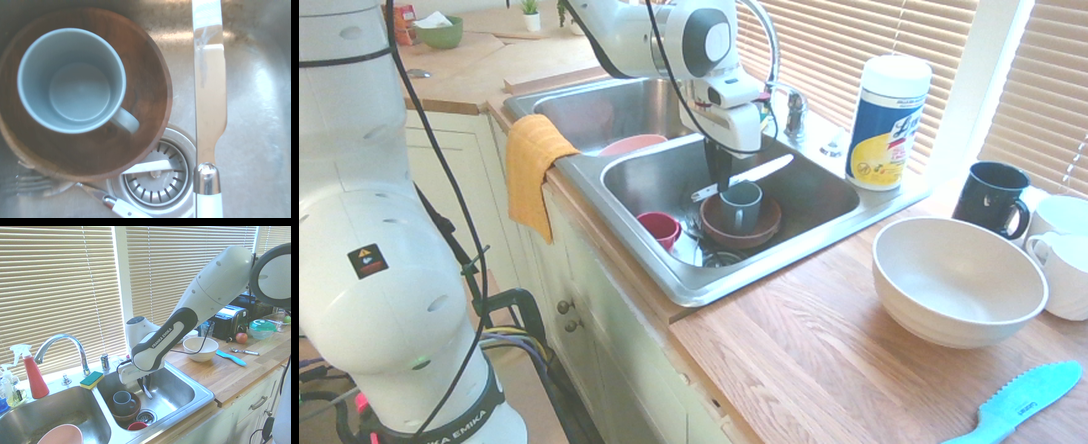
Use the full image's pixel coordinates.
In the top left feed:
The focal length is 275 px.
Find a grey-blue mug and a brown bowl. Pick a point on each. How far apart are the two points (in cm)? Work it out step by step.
Grey-blue mug: at (73, 82), depth: about 29.4 cm
Brown bowl: at (146, 122), depth: about 31.2 cm
Offset in the image plane: about 8.9 cm
Depth offset = 31.2 - 29.4 = 1.8 cm
Straight-line distance = sqrt(offset in the image plane^2 + depth offset^2) = sqrt(8.9^2 + 1.8^2) = 9.1 cm
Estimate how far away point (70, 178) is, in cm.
26.3
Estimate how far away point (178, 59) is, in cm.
34.5
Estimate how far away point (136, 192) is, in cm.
33.5
